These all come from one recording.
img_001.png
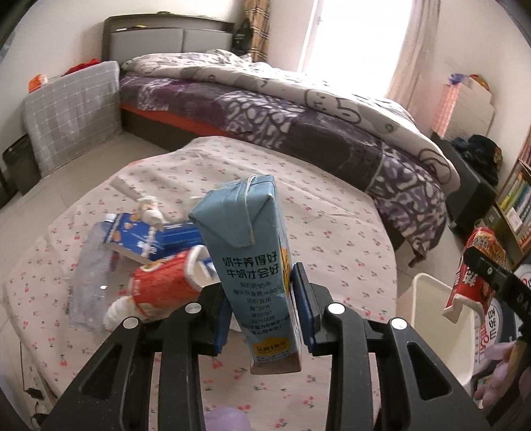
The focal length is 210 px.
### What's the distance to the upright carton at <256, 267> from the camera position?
8.0 cm

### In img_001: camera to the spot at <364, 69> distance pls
182.2 cm

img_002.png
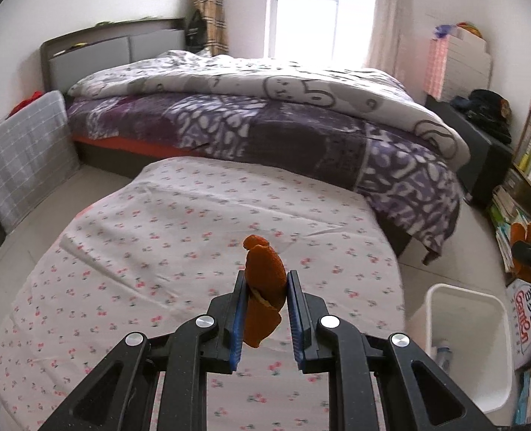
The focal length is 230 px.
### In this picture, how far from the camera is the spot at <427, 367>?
4.8 cm

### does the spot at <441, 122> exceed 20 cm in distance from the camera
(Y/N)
Y

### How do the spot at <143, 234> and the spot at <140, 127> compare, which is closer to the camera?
The spot at <143, 234>

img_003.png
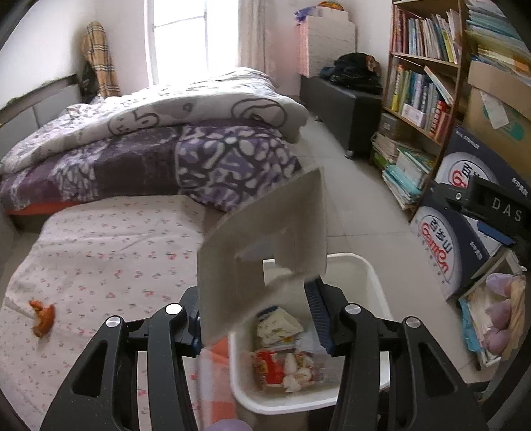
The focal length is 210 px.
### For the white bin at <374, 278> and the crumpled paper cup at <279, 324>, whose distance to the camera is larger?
The crumpled paper cup

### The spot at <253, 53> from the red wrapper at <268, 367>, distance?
244.6 cm

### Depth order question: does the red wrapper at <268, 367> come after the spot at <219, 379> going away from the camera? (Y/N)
Y

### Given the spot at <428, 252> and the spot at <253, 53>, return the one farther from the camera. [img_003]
The spot at <253, 53>

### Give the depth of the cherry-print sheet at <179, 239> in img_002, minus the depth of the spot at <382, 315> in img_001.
8.9 cm

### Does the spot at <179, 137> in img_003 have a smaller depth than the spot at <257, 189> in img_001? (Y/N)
N

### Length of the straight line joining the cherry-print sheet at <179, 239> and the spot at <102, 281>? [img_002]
14.4 cm

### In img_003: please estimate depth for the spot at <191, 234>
36.0 cm

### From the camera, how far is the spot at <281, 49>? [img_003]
172.9 cm

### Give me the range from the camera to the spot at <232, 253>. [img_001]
7.7 cm

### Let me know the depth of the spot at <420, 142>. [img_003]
85.1 cm

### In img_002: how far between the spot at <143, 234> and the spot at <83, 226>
15.3 cm

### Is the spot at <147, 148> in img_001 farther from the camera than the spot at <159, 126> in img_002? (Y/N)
Y

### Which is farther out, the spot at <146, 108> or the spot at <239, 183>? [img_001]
The spot at <146, 108>

